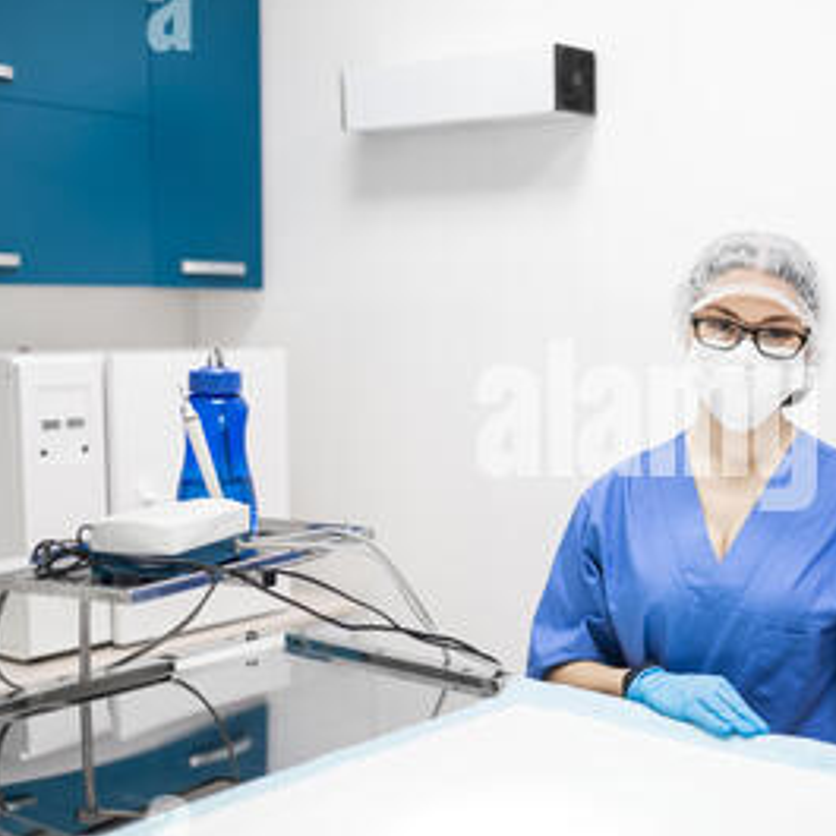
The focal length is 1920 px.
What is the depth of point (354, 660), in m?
2.14
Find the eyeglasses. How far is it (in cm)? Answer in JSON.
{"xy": [761, 335], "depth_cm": 239.4}
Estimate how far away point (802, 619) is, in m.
2.28
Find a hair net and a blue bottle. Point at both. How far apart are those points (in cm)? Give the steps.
Hair net: pixel (755, 260), depth: about 240.1 cm
Blue bottle: pixel (219, 433), depth: about 219.4 cm
Difference in the image plane: about 66.2 cm
Depth difference = 240.1 - 219.4 = 20.7 cm
Distance = sqrt(difference in the image plane^2 + depth difference^2) = sqrt(66.2^2 + 20.7^2) = 69.4 cm
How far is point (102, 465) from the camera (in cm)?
294.7
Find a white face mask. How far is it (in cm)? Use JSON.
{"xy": [742, 383], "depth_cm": 237.9}
